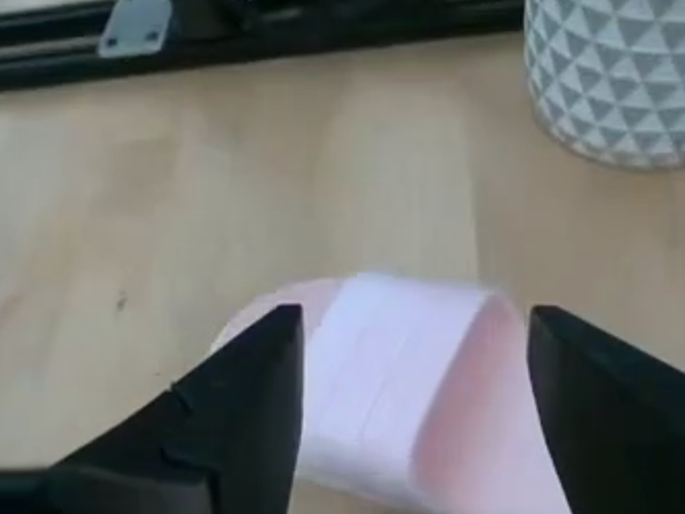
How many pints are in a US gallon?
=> There are 8 pints in a US gallon.
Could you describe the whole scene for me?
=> Two dark gripper fingers reach in from the bottom of the view, on either side of a pale pink, curled strip of soft-looking material. It rests on a light wooden surface. A grey and white container with a triangle pattern is at the top right, and a dark rail with a small metal plate runs along the top left.
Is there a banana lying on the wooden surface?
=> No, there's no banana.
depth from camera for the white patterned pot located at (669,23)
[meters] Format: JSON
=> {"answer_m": 0.277}
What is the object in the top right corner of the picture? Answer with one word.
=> Pot
